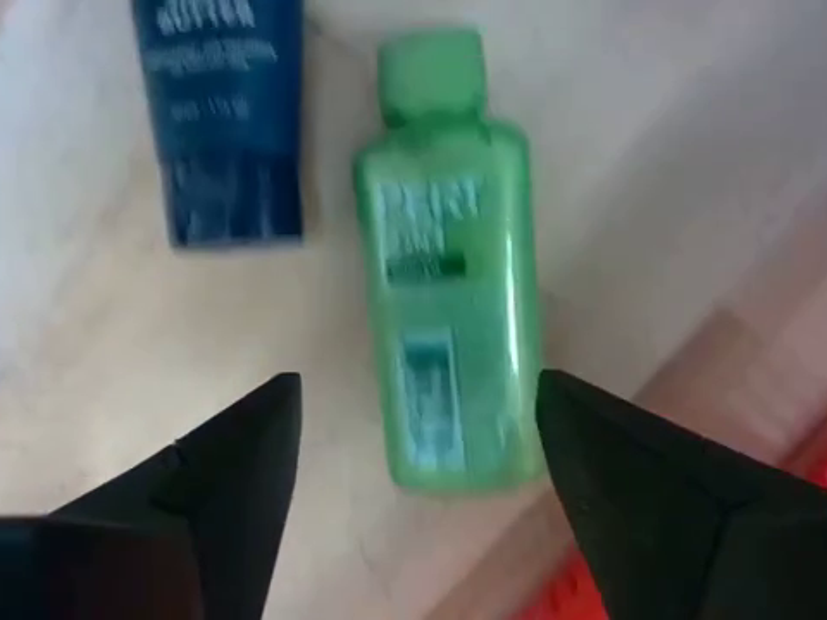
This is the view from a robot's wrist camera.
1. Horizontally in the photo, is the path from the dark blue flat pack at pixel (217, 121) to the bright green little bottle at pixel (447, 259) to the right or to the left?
right
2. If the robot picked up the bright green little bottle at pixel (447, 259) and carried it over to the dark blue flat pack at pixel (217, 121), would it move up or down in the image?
up
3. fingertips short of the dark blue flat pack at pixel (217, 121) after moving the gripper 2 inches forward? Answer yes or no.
no
